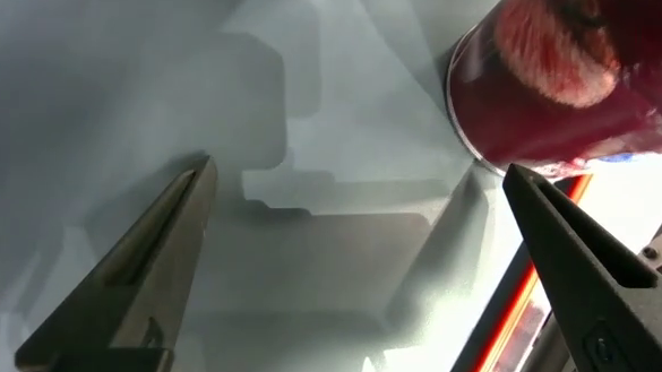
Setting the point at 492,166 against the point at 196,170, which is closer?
the point at 196,170

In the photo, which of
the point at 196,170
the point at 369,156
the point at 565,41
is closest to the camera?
the point at 565,41

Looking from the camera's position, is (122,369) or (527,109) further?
(527,109)

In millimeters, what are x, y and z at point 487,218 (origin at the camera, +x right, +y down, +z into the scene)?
(59, 12, 140)

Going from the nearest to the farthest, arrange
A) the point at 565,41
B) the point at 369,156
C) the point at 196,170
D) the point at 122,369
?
the point at 122,369, the point at 565,41, the point at 196,170, the point at 369,156

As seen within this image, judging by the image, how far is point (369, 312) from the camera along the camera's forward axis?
132mm

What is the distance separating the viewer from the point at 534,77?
0.101 m

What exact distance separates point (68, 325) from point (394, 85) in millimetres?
120

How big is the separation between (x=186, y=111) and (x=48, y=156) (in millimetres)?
47

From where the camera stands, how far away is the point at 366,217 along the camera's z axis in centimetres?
13.4

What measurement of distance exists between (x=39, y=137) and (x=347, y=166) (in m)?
0.104

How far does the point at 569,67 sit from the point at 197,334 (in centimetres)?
13.4

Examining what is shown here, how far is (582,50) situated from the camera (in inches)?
3.38

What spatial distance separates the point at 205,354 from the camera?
12.4 cm

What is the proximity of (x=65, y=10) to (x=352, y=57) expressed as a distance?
100 millimetres

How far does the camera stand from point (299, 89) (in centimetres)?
13.6

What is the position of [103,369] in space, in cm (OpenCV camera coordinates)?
(-3.8, 3.0, 6.1)

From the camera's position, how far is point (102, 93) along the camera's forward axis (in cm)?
12.7

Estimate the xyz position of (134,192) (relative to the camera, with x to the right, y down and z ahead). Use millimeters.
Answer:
(-67, 2, 126)

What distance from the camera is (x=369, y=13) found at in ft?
0.459

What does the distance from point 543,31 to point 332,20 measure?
74 millimetres

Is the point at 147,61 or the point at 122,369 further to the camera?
the point at 147,61

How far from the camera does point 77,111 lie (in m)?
0.126
